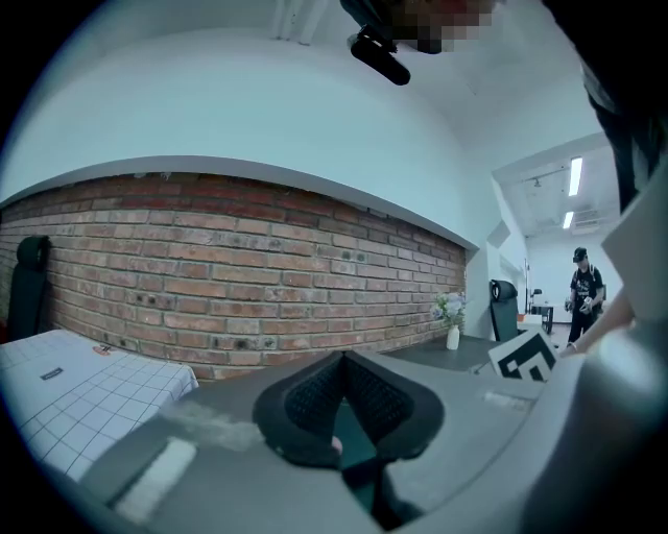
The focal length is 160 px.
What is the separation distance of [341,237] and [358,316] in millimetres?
337

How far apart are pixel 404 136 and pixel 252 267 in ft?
3.228

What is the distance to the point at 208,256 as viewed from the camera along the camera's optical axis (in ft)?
1.421

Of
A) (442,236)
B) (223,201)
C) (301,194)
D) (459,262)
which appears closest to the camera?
(223,201)

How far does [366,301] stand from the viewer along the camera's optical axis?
2.165 ft

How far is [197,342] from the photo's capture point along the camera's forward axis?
392 millimetres

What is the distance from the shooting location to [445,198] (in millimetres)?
763

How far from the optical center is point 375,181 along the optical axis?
55.5cm

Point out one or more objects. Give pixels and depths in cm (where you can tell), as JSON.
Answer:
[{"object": "brick wall", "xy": [240, 271], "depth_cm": 47.5}, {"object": "person", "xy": [586, 293]}]

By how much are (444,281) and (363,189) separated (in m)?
0.806

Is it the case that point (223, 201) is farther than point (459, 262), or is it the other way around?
point (459, 262)

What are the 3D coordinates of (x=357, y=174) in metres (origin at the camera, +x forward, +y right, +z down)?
(0.524, 0.078, -0.348)

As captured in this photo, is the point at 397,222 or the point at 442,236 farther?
the point at 442,236

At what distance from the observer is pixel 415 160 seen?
0.676m

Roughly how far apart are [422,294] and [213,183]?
3.583 ft

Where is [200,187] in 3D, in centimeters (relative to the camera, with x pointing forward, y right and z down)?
(42.2, -48.3, -29.5)

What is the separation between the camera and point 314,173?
0.458 metres

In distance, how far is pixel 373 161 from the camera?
0.558 metres
